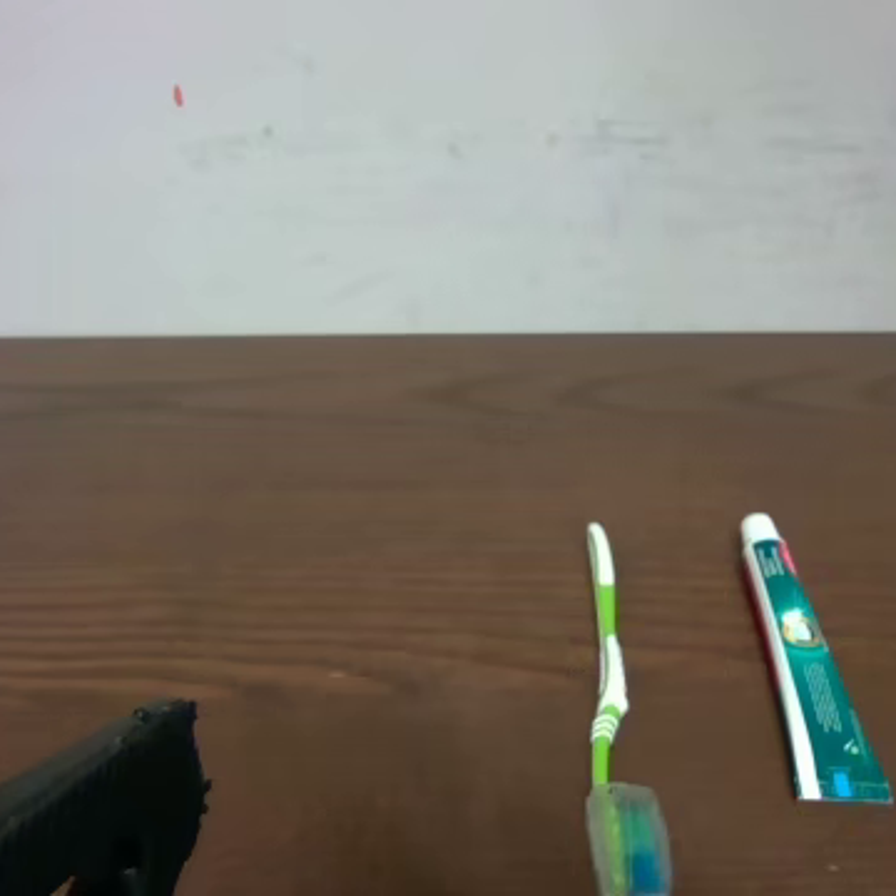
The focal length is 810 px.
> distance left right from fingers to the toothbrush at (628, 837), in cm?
1.9 to the right
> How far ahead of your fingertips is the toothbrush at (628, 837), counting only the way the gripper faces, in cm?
10.2
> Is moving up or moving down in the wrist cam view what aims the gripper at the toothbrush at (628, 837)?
down
